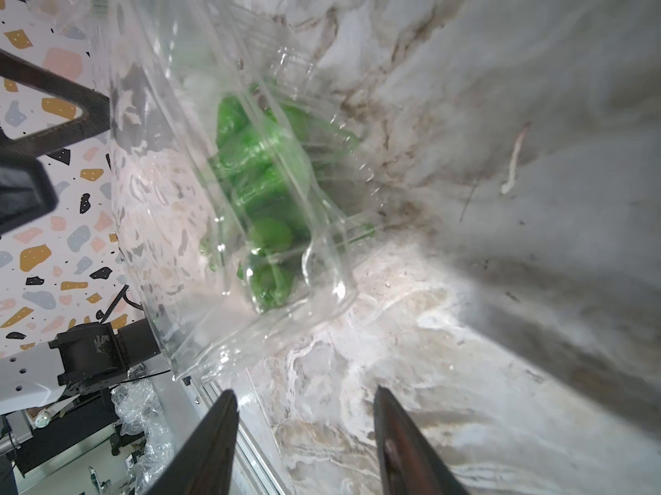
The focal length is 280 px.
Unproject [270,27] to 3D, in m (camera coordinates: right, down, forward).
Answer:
(-0.032, -0.107, 0.142)

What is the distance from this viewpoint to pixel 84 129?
141 mm

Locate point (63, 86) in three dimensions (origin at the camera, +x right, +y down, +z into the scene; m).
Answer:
(-0.136, -0.077, 0.129)

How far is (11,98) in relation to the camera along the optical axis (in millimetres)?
420

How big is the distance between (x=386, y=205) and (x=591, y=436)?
0.312ft

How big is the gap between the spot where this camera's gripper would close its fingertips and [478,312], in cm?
6.9

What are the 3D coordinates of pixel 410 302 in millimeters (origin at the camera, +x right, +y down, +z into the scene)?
(34, 23, 125)

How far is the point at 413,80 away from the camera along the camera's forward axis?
0.10m

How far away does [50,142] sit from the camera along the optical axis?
13.9 cm

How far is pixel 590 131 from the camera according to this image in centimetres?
7.8

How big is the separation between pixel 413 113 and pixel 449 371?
97 millimetres

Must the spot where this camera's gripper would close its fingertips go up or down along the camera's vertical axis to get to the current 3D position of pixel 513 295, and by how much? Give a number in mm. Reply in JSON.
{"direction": "up", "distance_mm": 35}

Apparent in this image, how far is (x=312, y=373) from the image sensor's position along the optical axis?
188 millimetres

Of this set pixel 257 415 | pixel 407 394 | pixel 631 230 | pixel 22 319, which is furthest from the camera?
pixel 22 319

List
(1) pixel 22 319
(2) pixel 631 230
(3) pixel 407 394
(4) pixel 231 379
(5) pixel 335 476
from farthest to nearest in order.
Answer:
1. (1) pixel 22 319
2. (4) pixel 231 379
3. (5) pixel 335 476
4. (3) pixel 407 394
5. (2) pixel 631 230

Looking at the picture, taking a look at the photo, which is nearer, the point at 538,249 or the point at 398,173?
the point at 538,249

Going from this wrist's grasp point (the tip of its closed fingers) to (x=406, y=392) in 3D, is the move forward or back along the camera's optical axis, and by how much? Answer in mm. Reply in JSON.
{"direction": "forward", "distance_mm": 43}

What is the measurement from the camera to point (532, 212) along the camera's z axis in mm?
90

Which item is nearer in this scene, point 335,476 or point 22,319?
point 335,476

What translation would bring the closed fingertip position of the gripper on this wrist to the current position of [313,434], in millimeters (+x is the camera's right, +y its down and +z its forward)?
(-5, 79, 110)

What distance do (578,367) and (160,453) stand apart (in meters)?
0.87

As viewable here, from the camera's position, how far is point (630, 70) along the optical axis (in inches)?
2.81

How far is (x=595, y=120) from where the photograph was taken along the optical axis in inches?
3.02

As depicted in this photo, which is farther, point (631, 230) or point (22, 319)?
point (22, 319)

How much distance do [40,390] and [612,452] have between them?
50.5cm

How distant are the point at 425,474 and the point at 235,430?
0.195 feet

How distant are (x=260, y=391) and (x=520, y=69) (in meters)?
0.27
